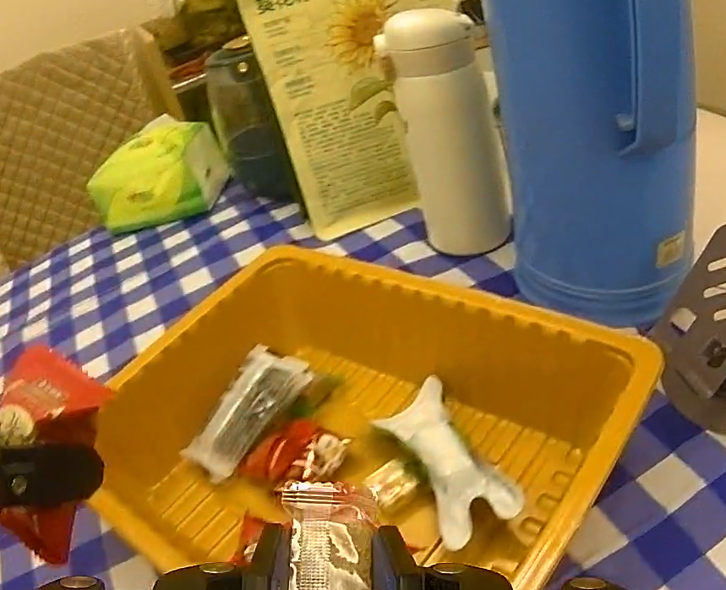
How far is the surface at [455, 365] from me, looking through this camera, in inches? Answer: The surface at [455, 365] sits about 14.3 inches away.
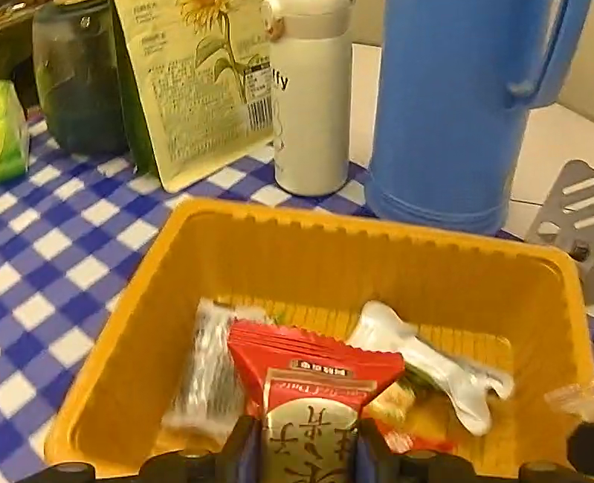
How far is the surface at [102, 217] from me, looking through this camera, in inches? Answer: The surface at [102, 217] sits about 19.1 inches away.
